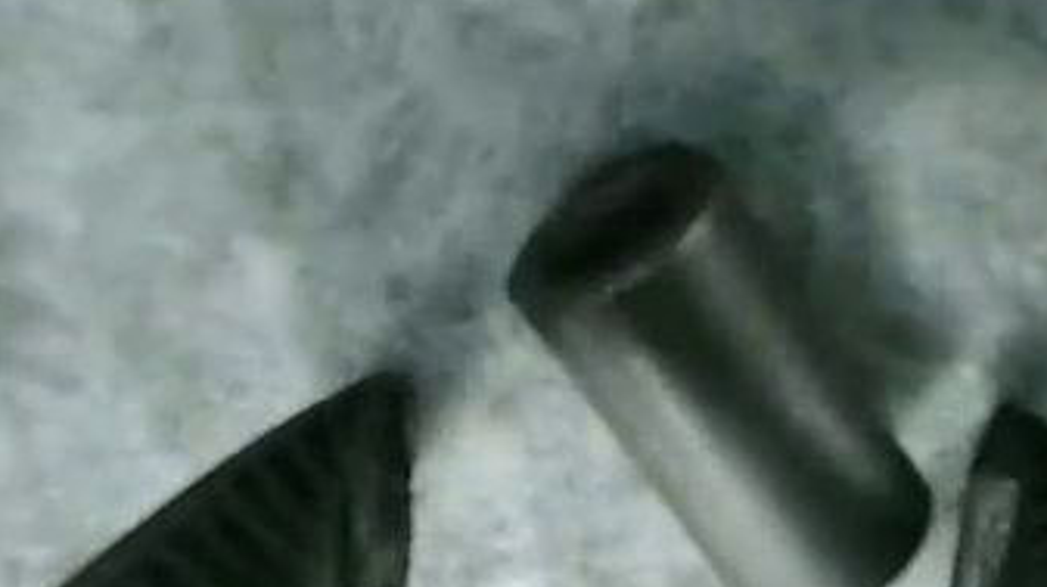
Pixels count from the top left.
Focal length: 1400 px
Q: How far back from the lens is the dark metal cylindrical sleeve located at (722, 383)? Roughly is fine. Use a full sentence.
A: The range from the camera to the dark metal cylindrical sleeve located at (722, 383) is 10 cm.
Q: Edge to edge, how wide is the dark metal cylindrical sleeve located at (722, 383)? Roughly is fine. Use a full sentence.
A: Edge to edge, the dark metal cylindrical sleeve located at (722, 383) spans 2 cm.
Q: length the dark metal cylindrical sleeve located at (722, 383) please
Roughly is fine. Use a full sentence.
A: The real-world length of the dark metal cylindrical sleeve located at (722, 383) comes to approximately 4 cm.
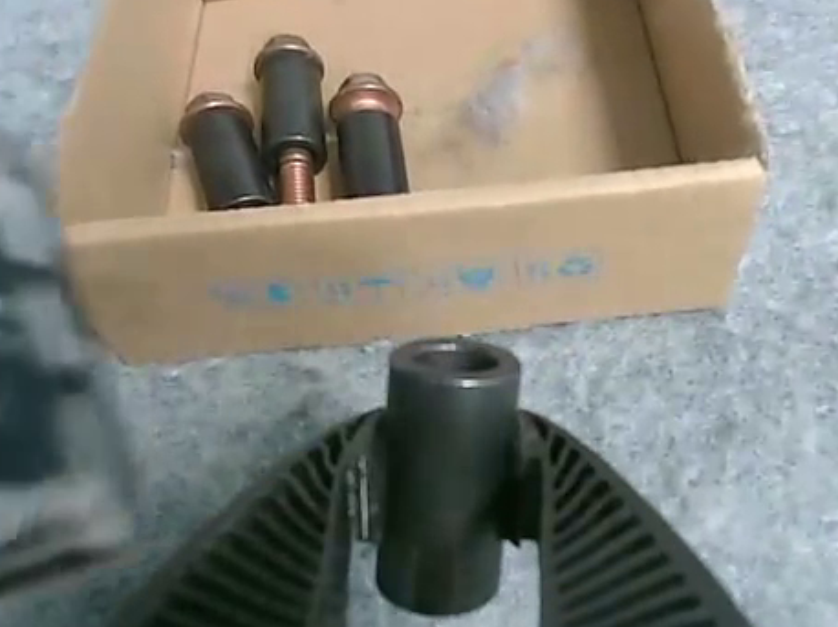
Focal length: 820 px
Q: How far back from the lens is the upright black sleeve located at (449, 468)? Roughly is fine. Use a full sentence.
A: The range from the camera to the upright black sleeve located at (449, 468) is 11 cm.
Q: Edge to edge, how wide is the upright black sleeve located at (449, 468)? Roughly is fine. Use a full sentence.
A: Edge to edge, the upright black sleeve located at (449, 468) spans 2 cm.
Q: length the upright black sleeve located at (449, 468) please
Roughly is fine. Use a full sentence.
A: The real-world length of the upright black sleeve located at (449, 468) comes to approximately 4 cm.
